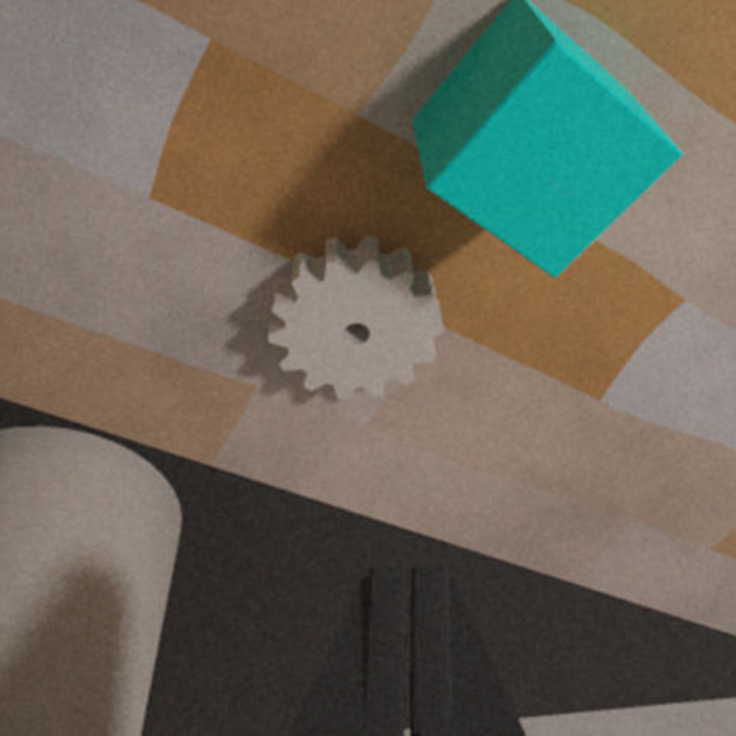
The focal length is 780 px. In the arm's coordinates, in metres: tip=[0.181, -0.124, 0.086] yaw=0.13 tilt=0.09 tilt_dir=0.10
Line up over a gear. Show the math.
Gear: pixel (348, 300)
Spot straight below the gripper: (382, 299)
Gap right in the image ≈ -0.008 m
Gap up in the image ≈ 0.000 m
Image right, in the arm's axes = (cos(yaw), sin(yaw)) = (cos(0.13), sin(0.13)) = (0.992, 0.130)
Image up, in the arm's axes = (-sin(yaw), cos(yaw)) = (-0.130, 0.992)
Move = gap right · image right + gap up · image up = -0.008 · (0.992, 0.130) + 0.000 · (-0.130, 0.992) = (-0.008, -0.001) m
New position = tip + move = (0.181, -0.124) + (-0.008, -0.001) = (0.173, -0.125) m
Length of the move = √((-0.008)² + (-0.001)²) = 0.008 m
Already lined up (within 0.02 m)? 0.008 < 0.02, so yes
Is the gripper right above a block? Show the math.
Block: pixel (538, 140)
Spot straight below the gripper: (382, 299)
Gap right in the image ≈ 0.028 m
Gap up in the image ≈ 0.049 m
Image right, in the arm's axes = (cos(yaw), sin(yaw)) = (cos(0.13), sin(0.13)) = (0.992, 0.130)
Image up, in the arm's axes = (-sin(yaw), cos(yaw)) = (-0.130, 0.992)
Move = gap right · image right + gap up · image up = 0.028 · (0.992, 0.130) + 0.049 · (-0.130, 0.992) = (0.021, 0.052) m
New position = tip + move = (0.181, -0.124) + (0.021, 0.052) = (0.202, -0.072) m
Length of the move = √(0.021² + 0.052²) = 0.056 m
Lined up (within 0.02 m)? 0.056 ≥ 0.02, so no
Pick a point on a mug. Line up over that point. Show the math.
Mug: pixel (17, 590)
Spot straight below the gripper: (382, 299)
Gap right in the image ≈ -0.086 m
Gap up in the image ≈ -0.049 m
Image right, in the arm's axes = (cos(yaw), sin(yaw)) = (cos(0.13), sin(0.13)) = (0.992, 0.130)
Image up, in the arm's axes = (-sin(yaw), cos(yaw)) = (-0.130, 0.992)
Move = gap right · image right + gap up · image up = -0.086 · (0.992, 0.130) + (-0.049) · (-0.130, 0.992) = (-0.079, -0.060) m
New position = tip + move = (0.181, -0.124) + (-0.079, -0.060) = (0.102, -0.184) m
Length of the move = √((-0.079)² + (-0.060)²) = 0.099 m
Already lined up (within 0.02 m)? 0.099 ≥ 0.02, so no
